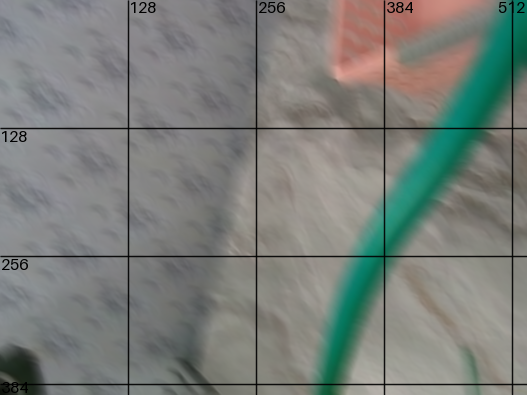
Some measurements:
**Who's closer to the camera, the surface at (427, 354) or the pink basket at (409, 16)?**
The surface at (427, 354).

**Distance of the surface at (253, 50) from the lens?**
71.2 cm.

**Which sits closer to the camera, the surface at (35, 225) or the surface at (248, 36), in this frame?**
The surface at (35, 225).

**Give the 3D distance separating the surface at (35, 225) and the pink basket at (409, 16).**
46.6 cm.

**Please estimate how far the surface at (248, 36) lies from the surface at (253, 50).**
1.9 cm.

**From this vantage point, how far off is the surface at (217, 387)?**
59.7 cm.

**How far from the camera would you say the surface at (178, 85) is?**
66.6 cm.

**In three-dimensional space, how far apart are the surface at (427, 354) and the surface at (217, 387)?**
32.6 cm.

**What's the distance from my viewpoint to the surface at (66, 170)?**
61.1 cm.

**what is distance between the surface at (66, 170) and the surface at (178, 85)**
17.5 cm.

